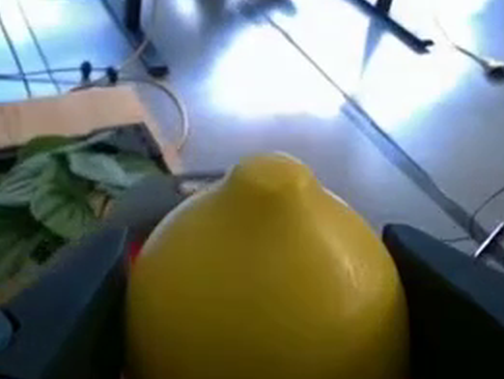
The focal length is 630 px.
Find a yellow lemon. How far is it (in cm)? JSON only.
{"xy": [265, 316], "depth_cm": 8.0}
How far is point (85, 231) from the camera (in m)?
0.431
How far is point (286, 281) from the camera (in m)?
0.081
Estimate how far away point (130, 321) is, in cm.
8.9
